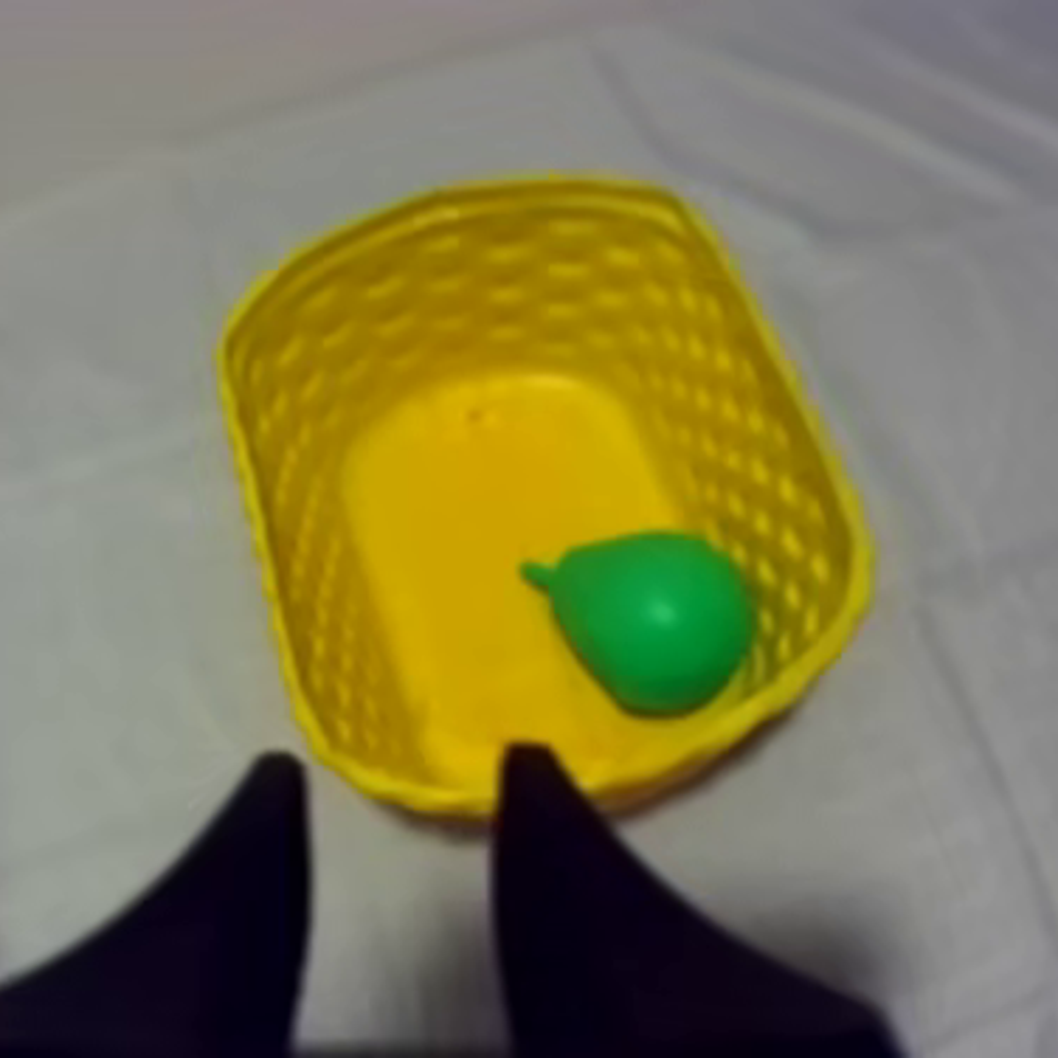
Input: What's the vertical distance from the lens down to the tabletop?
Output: 15.6 inches
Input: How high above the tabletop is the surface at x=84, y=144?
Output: 0.7 inches
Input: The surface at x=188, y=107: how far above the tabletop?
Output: 0.6 inches
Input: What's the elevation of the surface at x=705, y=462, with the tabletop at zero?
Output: 1.0 inches
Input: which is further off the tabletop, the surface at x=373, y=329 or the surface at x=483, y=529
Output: the surface at x=373, y=329
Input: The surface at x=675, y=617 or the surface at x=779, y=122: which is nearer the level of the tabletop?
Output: the surface at x=779, y=122
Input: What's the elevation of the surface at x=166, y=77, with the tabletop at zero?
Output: 1.5 inches
